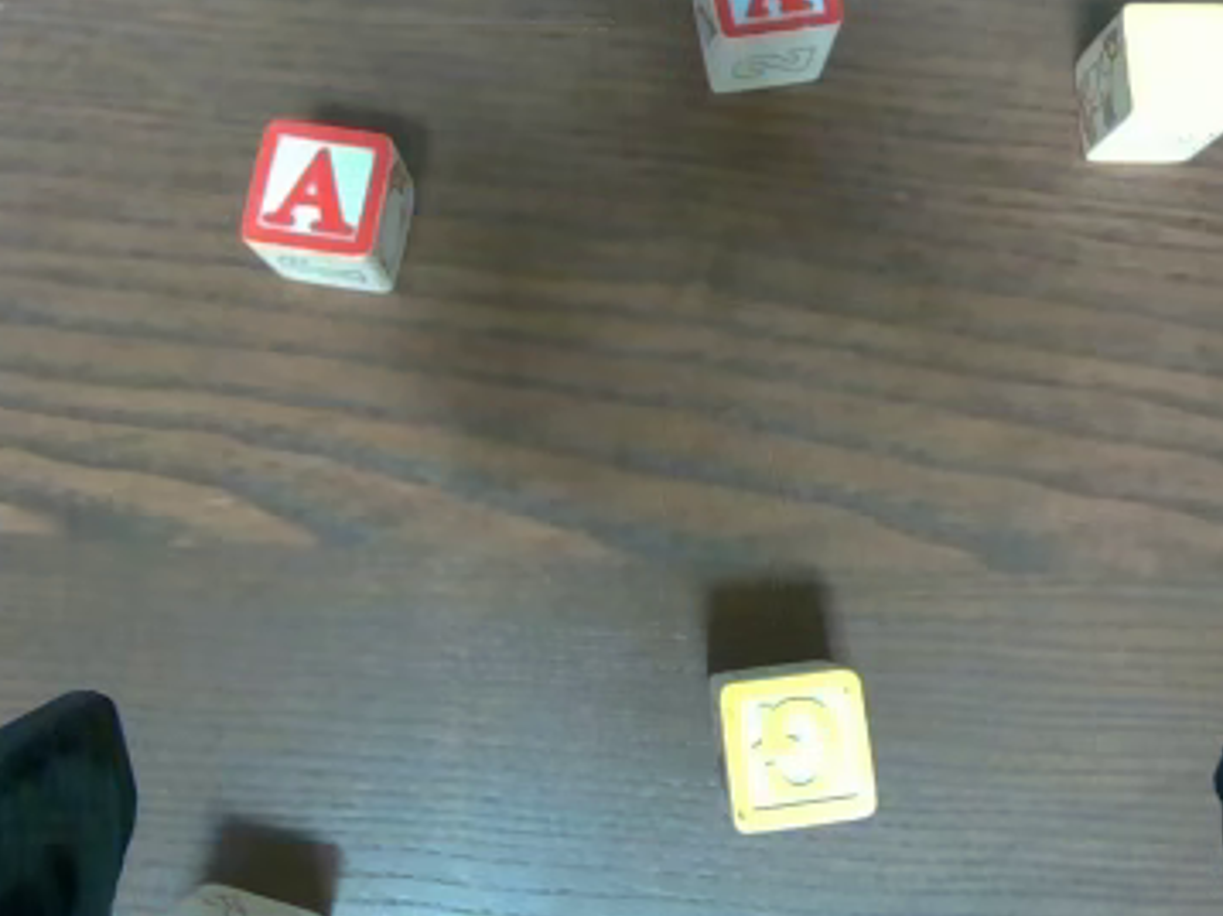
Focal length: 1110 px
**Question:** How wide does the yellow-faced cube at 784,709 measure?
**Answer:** I'd estimate 2.9 cm.

